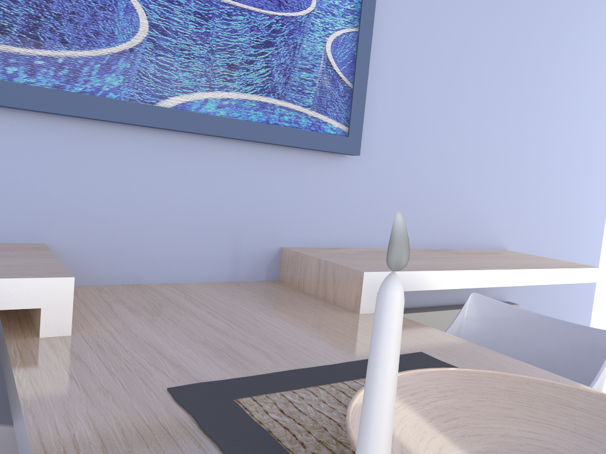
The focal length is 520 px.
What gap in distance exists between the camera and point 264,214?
1819 mm

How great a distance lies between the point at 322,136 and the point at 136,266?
29.8 inches

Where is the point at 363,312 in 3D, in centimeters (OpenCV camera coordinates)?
(17, 25, 151)

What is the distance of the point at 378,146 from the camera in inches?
81.1

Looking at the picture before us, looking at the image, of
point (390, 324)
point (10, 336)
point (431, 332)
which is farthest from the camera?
point (431, 332)

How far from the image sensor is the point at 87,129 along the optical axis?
4.84ft

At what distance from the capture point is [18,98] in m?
1.31

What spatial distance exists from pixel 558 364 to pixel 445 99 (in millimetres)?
1230

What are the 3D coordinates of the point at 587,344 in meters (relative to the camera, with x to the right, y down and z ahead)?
(0.72, 0.30, 1.34)

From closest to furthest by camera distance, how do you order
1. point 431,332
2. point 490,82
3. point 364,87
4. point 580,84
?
point 431,332, point 364,87, point 490,82, point 580,84

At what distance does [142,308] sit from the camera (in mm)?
1335

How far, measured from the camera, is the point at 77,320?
3.88ft

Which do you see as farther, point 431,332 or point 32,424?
point 431,332

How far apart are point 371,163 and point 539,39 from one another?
46.4 inches

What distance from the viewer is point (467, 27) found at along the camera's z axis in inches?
88.3

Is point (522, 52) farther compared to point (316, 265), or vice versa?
point (522, 52)

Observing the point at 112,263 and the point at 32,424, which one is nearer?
the point at 32,424

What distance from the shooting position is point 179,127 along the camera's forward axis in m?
1.54

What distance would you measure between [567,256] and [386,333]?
2937 millimetres

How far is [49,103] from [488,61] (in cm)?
183

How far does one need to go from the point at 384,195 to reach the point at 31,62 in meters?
1.31

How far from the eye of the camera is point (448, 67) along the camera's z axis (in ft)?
7.26

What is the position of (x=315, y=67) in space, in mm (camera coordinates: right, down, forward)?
(41, -540, 1775)
